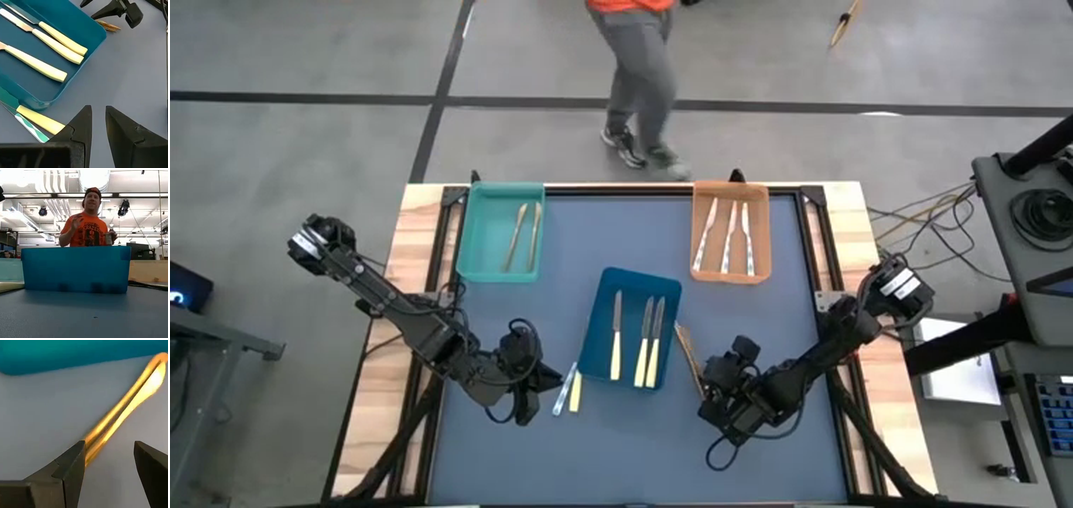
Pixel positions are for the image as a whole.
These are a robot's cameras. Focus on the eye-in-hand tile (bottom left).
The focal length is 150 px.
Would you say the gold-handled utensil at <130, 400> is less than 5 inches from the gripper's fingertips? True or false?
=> true
